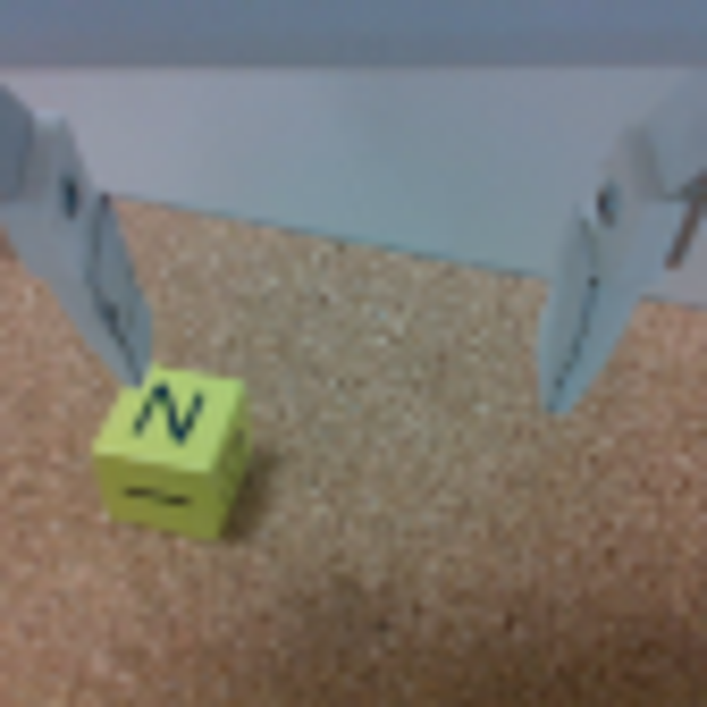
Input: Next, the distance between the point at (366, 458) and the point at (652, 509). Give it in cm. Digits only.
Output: 9.0
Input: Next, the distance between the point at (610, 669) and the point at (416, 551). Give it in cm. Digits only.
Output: 6.1
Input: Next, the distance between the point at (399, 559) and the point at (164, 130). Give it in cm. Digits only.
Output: 21.6
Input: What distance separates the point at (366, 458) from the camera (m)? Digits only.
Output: 0.284
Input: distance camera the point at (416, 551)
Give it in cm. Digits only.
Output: 26.2
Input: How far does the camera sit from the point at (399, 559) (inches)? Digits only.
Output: 10.2
